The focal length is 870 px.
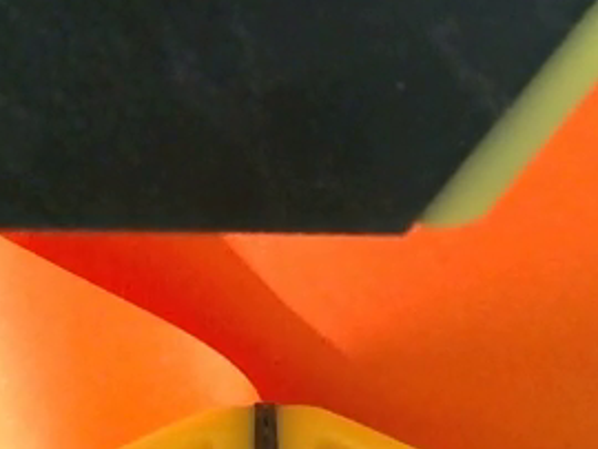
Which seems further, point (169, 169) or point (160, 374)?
point (160, 374)

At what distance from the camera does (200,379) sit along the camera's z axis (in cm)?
10.4

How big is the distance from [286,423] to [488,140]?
0.048 meters

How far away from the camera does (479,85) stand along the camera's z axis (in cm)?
4.5

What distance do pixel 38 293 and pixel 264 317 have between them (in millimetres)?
31

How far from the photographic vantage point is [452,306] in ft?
0.302

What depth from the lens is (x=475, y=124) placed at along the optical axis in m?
0.047

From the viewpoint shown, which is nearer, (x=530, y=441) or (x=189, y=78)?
(x=189, y=78)

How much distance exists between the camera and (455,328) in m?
0.092

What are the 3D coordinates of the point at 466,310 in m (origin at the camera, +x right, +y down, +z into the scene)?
(0.017, 0.009, 0.092)

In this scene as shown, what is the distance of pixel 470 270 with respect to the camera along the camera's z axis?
91 millimetres

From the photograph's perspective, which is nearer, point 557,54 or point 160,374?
point 557,54

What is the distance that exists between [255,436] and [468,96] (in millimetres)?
49

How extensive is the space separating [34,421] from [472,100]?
85mm

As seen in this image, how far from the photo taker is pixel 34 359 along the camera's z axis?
0.364 feet

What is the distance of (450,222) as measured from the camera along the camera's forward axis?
0.051 metres

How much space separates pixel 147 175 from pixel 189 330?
0.213 feet

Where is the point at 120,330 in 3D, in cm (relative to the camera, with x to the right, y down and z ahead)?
(-2.2, 1.3, 10.7)

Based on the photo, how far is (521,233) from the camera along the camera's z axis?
0.088 meters

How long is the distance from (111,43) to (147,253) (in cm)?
7.0

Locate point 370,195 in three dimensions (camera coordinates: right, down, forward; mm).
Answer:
(4, -2, 47)
